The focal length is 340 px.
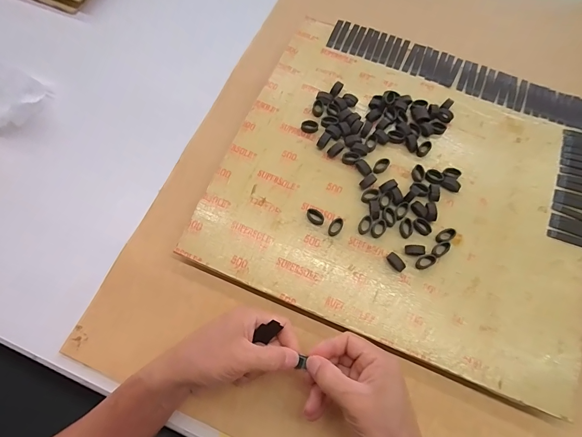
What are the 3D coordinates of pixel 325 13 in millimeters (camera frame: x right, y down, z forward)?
(53, -314, 522)

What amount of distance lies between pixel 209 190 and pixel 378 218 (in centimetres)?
20.3

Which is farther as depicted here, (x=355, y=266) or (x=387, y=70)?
(x=387, y=70)

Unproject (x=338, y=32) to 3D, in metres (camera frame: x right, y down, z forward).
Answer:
(0.070, -0.275, 0.503)

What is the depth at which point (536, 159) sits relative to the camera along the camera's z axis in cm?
43.4

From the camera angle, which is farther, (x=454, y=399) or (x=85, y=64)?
(x=85, y=64)

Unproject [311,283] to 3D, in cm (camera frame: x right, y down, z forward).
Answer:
(2.2, 7.1, 37.4)

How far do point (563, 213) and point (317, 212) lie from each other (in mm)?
293

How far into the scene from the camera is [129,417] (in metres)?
0.299

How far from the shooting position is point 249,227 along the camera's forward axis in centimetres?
39.7

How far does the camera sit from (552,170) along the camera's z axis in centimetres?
42.8

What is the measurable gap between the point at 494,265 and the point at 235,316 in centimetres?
29.2

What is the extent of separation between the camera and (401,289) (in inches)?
14.70

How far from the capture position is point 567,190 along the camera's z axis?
0.415m

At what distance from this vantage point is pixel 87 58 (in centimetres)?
54.5

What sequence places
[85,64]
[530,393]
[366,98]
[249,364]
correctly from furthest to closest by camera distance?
[85,64]
[366,98]
[530,393]
[249,364]

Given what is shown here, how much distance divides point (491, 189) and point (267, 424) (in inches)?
14.62

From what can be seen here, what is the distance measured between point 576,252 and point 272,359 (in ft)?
1.183

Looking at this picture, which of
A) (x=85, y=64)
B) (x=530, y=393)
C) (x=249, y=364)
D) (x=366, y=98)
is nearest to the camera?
(x=249, y=364)

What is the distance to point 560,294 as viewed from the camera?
36.7cm

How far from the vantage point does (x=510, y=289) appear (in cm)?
37.3

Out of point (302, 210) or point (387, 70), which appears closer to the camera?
point (302, 210)

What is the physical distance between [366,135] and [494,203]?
0.175 metres
